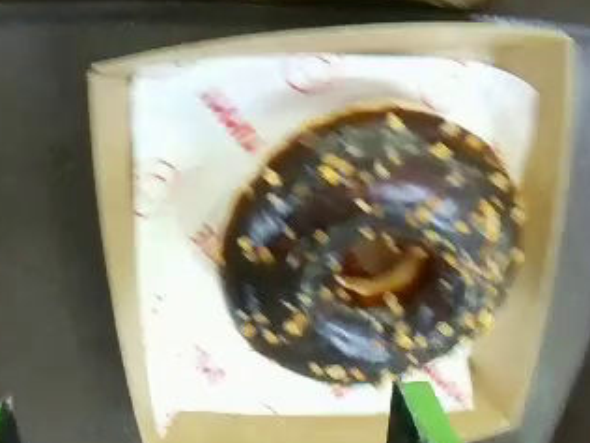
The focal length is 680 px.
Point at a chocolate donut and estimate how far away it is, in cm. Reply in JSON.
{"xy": [368, 243], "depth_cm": 18.9}
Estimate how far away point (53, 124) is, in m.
0.20
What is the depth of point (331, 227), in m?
0.18
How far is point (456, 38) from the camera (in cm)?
18.0
